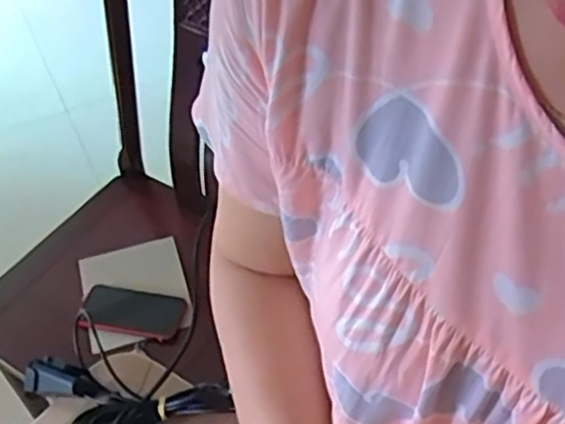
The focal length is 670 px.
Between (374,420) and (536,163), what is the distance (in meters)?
0.17

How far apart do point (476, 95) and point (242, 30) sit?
11.3 centimetres

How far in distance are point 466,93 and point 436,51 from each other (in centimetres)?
2.0

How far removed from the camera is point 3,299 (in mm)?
1105

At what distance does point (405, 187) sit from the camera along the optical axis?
280mm

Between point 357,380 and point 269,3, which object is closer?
point 269,3

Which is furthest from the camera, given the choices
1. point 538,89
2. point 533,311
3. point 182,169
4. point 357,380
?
point 182,169

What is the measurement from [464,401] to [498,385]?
2.3cm

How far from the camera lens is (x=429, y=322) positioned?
0.29m

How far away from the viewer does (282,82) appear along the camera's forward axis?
0.964 feet

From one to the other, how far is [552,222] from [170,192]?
1.07 meters

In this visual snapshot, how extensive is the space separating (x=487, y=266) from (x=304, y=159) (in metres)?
0.10

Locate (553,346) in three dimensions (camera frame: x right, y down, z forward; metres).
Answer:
(0.110, 0.055, 0.266)

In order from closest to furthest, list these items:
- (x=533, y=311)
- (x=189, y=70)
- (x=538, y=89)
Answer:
1. (x=538, y=89)
2. (x=533, y=311)
3. (x=189, y=70)

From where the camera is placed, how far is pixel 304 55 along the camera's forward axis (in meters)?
0.29

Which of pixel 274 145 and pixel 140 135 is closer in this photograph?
pixel 274 145

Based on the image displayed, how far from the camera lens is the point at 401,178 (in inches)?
11.04

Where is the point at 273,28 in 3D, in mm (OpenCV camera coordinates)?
(-4, -78, 284)

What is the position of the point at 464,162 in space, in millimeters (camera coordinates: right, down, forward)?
(71, -19, 257)

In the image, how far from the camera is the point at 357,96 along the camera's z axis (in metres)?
0.28

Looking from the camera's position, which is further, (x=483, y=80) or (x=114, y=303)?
(x=114, y=303)

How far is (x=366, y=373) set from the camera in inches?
12.86

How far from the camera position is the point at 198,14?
3.315ft
